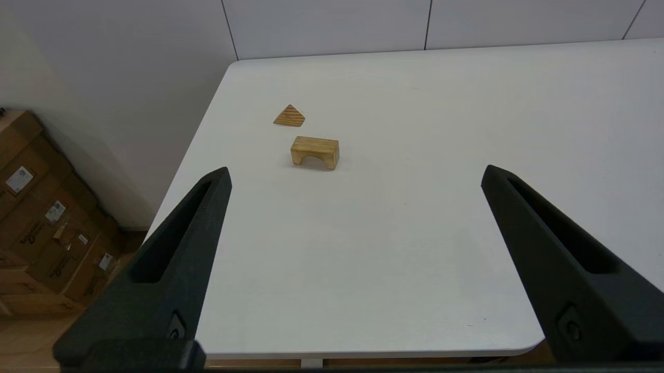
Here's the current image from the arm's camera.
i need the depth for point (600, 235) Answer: 36.9 centimetres
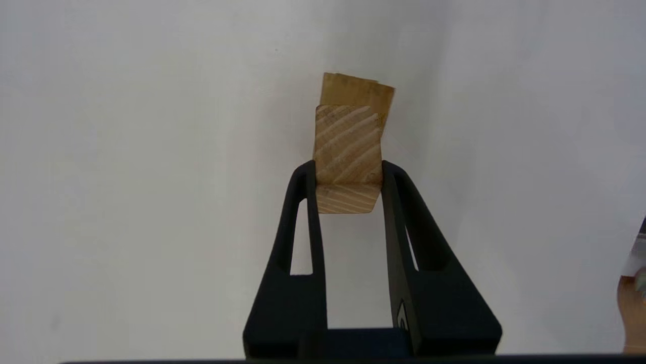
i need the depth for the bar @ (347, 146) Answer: 12.5 centimetres
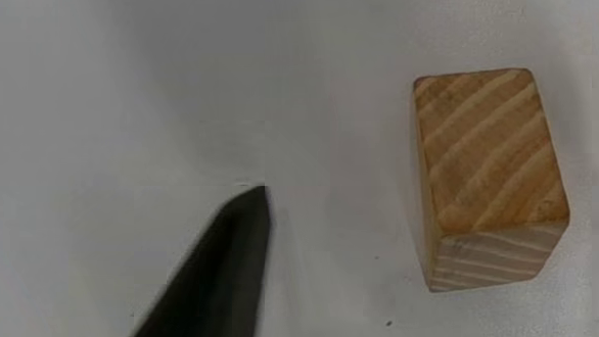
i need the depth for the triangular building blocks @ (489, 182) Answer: 12.3 centimetres
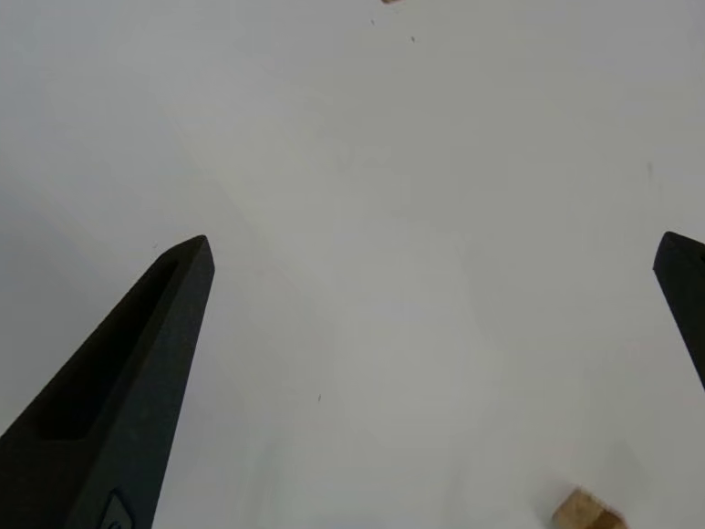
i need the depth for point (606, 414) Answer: 41.8 centimetres
